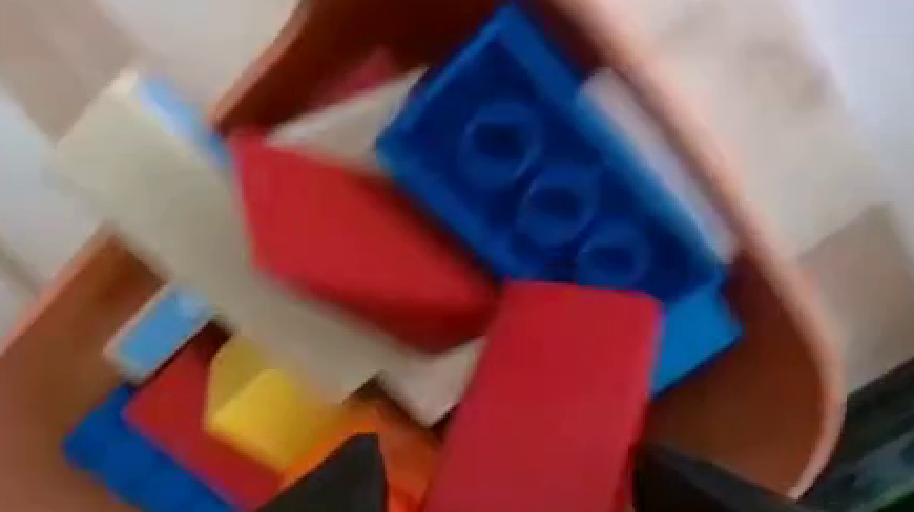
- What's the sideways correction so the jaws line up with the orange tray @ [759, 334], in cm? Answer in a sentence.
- My estimate is 5.8 centimetres to the right.
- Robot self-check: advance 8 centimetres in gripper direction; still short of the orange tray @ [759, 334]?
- No.
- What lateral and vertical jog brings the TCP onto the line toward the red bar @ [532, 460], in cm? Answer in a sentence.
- Move 0.2 centimetres to the right and 0.2 centimetres up to align with the red bar @ [532, 460].
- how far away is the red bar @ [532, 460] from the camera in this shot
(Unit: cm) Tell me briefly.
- Around 10.6 centimetres.
